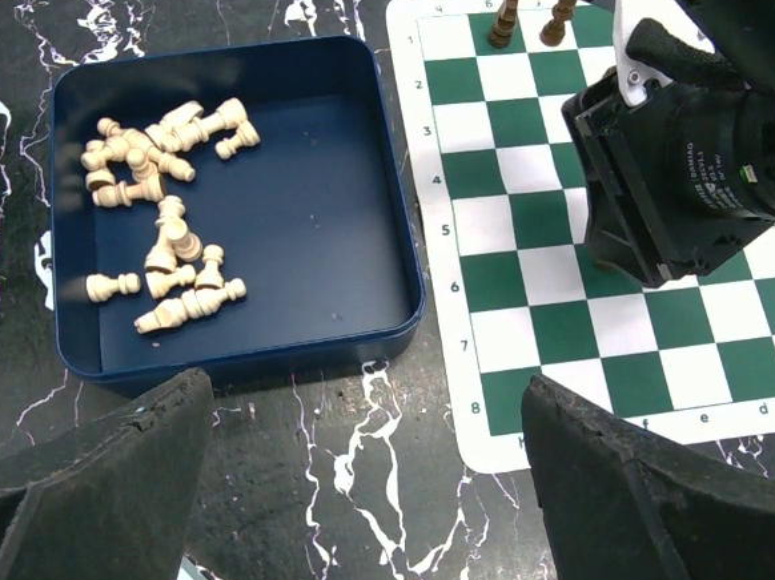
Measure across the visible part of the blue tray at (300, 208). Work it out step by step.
Actual size ≈ 19.3 cm
Opposite edges: (211, 51), (248, 379)
Apparent size = √((248 − 211)² + (379 − 51)²) = 330 px
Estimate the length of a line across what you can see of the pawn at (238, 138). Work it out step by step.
Actual size ≈ 2.8 cm
Opposite edges: (216, 150), (256, 130)
Apparent size = √((256 − 216)² + (150 − 130)²) = 45 px
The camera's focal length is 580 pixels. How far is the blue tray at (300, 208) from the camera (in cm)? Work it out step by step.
Distance from the camera = focal length × actual size ÷ apparent size = 580 × 19.3 ÷ 330 = 33.9 cm
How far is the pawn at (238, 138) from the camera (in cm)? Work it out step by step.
Distance from the camera = focal length × actual size ÷ apparent size = 580 × 2.8 ÷ 45 = 36.1 cm
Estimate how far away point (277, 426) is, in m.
0.327
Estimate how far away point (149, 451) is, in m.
0.107
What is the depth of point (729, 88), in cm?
22.0
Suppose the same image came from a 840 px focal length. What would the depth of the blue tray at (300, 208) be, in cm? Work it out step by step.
Distance from the camera = focal length × actual size ÷ apparent size = 840 × 19.3 ÷ 330 = 49.1 cm
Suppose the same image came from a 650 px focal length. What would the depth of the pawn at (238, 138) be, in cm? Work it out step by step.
Distance from the camera = focal length × actual size ÷ apparent size = 650 × 2.8 ÷ 45 = 40.4 cm
